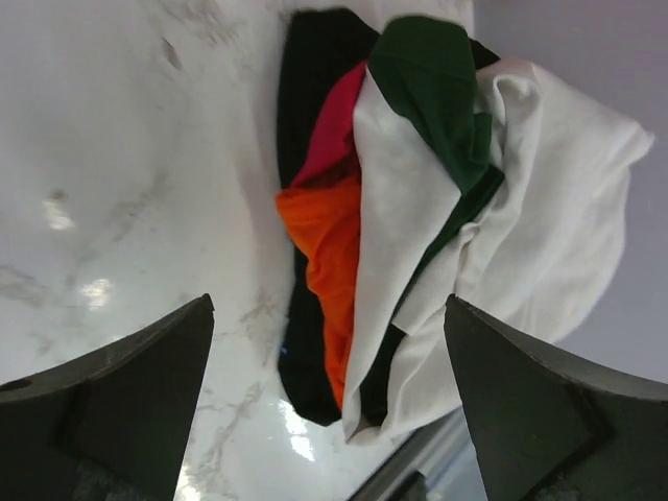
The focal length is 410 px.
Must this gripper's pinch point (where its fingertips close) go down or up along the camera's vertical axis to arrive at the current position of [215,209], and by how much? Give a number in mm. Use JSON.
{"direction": "up", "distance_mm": 43}

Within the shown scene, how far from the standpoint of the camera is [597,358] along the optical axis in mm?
463

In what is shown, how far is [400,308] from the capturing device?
0.674ft

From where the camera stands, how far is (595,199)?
0.918 ft

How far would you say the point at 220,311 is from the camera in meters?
0.23

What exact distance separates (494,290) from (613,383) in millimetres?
176

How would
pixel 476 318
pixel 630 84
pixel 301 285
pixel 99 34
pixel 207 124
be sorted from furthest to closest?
pixel 630 84
pixel 301 285
pixel 207 124
pixel 99 34
pixel 476 318

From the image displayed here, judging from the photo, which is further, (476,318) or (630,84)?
(630,84)

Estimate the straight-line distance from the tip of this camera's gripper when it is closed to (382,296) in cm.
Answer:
5.4

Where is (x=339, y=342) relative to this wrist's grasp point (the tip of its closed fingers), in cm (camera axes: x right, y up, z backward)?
(0.7, -3.4, -9.8)

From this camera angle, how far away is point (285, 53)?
0.734 feet

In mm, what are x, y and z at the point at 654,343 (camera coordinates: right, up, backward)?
(330, -94, -413)

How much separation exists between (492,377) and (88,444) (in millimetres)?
92

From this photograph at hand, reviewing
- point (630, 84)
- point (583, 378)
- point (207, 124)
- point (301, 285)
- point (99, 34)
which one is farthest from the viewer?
point (630, 84)

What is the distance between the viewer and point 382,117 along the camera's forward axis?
7.59 inches

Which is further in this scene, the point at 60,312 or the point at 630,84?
the point at 630,84

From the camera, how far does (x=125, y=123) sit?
0.18 meters

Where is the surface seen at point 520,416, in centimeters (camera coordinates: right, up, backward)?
(4.2, -3.7, -9.0)

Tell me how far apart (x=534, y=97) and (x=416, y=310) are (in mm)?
118

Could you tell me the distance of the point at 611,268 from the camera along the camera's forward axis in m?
0.31

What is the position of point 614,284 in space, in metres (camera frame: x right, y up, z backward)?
(0.293, -0.034, -0.419)

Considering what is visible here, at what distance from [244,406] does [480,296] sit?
16.0 cm

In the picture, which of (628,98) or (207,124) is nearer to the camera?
(207,124)

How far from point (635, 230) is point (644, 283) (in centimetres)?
5.6

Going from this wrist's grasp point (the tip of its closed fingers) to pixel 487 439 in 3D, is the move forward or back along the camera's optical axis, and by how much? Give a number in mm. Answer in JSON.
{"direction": "back", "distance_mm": 40}

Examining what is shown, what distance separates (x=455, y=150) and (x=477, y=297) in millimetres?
89

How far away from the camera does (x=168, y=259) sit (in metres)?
0.20
